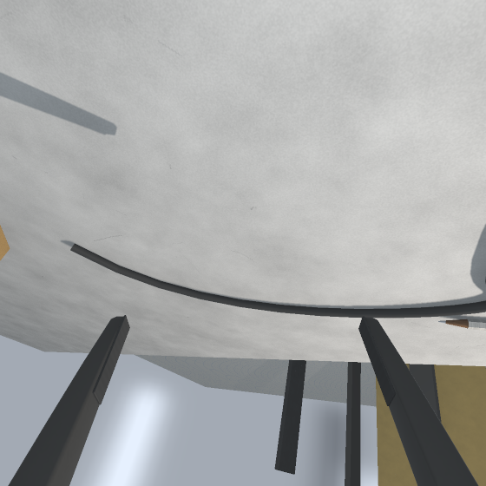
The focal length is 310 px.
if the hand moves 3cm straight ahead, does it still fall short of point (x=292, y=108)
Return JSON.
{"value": true}
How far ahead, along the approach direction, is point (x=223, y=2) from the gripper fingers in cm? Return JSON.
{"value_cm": 5.1}
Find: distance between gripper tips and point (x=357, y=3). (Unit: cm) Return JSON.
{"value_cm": 9.9}
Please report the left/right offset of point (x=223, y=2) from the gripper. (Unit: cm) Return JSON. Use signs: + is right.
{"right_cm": -0.7}
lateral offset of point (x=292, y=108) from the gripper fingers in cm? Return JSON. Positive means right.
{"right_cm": 1.8}
